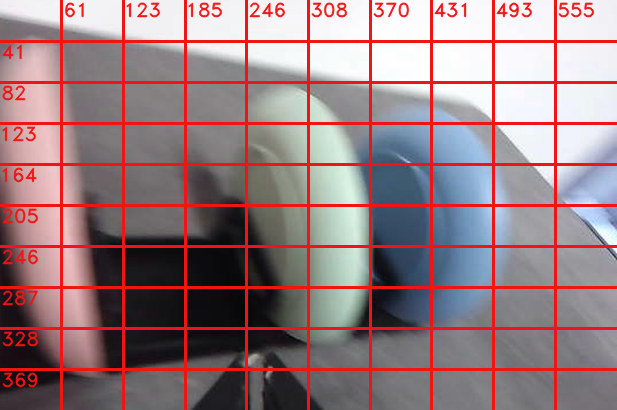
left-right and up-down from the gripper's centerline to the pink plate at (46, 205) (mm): left 92, up 7
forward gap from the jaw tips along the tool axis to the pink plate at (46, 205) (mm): 116
